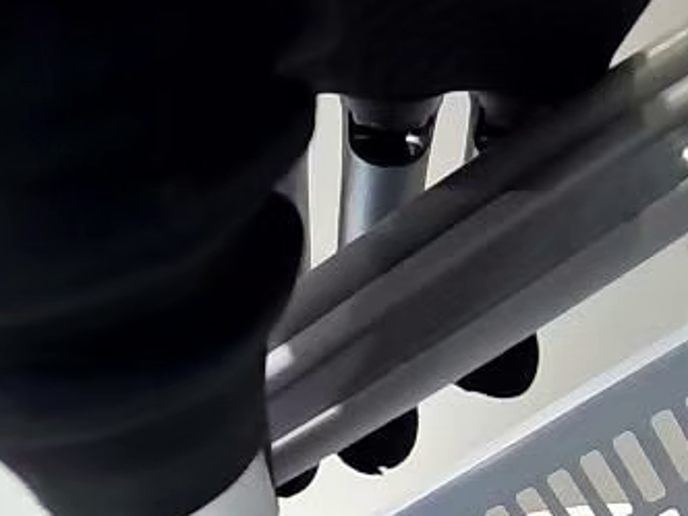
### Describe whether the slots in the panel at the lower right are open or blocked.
The slots are open, with a pale surface or light showing through them.

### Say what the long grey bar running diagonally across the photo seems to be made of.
It seems to be made of metal.

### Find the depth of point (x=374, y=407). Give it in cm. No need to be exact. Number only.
10

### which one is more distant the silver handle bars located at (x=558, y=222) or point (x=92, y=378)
silver handle bars located at (x=558, y=222)

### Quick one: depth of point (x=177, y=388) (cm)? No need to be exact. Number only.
6

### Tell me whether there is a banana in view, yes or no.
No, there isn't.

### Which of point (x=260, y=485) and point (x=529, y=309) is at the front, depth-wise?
point (x=260, y=485)

